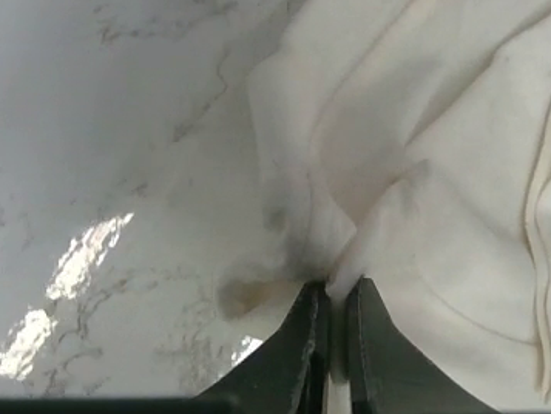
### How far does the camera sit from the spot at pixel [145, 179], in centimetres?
Around 17.3 centimetres.

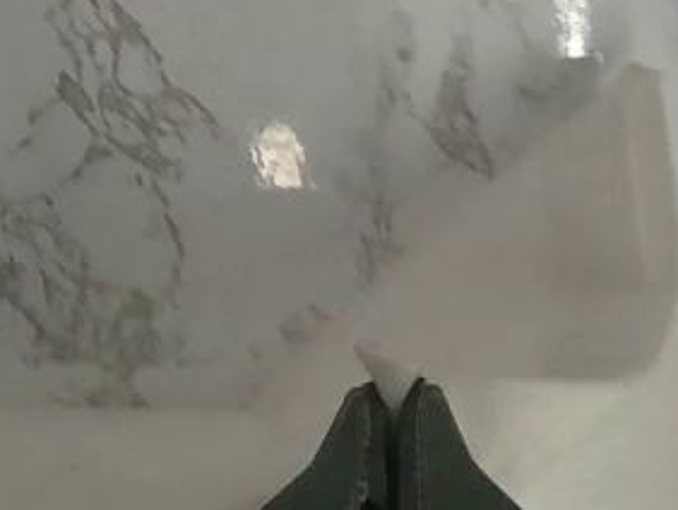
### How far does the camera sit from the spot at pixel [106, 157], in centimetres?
Around 20.6 centimetres.

